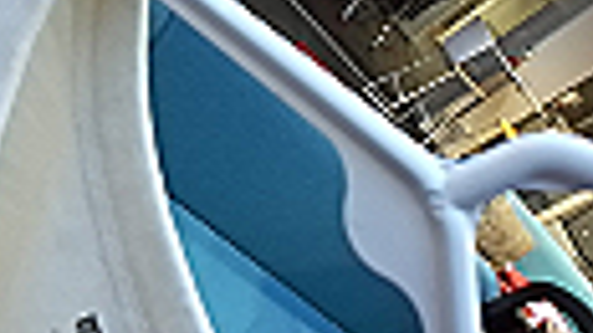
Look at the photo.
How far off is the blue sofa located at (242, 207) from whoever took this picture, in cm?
87.9 cm
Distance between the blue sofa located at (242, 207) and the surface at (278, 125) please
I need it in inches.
7.1 in
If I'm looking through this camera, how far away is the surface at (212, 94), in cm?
78.5 cm
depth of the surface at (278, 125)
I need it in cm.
80.3 cm
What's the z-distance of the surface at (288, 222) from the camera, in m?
0.889 m
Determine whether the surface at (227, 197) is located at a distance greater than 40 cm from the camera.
yes
